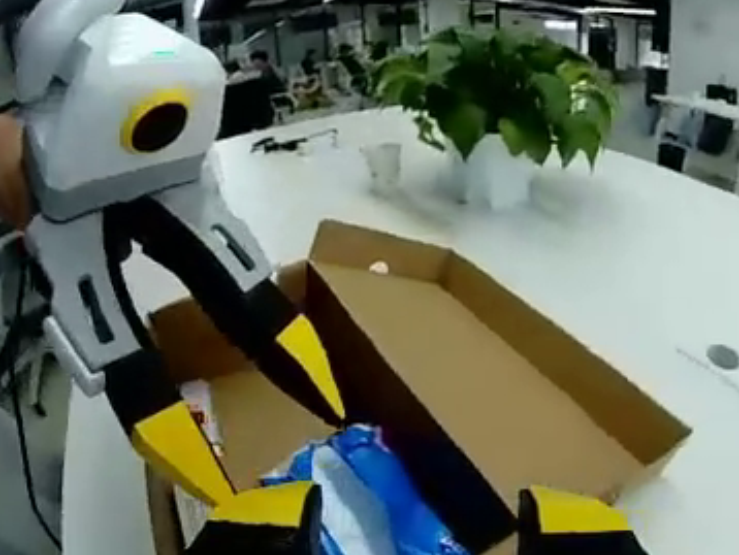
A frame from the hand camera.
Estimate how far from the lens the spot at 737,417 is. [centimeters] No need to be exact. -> About 26 centimeters
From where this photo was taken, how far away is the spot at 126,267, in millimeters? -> About 635 millimeters
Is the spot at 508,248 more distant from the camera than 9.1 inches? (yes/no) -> Yes
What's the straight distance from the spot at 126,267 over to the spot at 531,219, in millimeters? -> About 646 millimeters
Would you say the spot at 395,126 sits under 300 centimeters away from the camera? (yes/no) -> Yes
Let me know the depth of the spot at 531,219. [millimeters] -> About 628 millimeters
